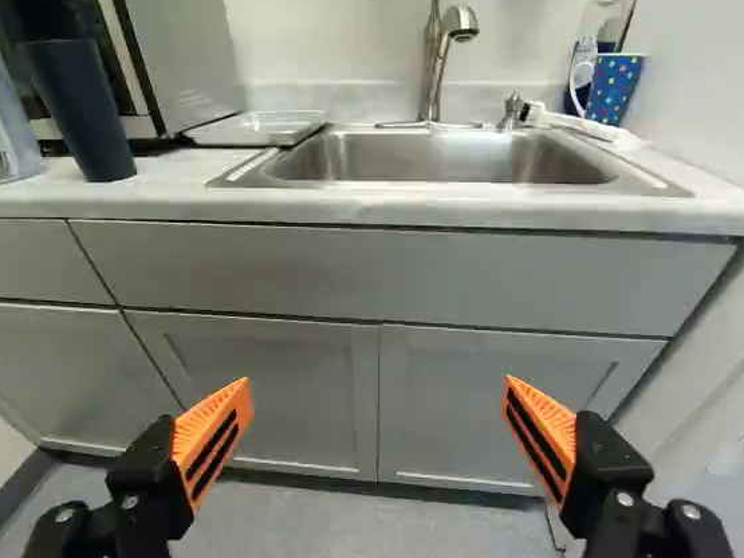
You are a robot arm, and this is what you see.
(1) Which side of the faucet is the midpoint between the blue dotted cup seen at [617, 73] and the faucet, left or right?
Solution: right
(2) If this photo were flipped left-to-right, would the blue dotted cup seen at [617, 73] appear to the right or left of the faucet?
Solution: left
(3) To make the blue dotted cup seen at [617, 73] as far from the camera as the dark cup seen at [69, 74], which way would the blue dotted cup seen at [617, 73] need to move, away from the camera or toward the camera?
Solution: toward the camera
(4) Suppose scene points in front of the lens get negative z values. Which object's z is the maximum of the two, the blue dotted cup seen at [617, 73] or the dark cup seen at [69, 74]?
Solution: the dark cup
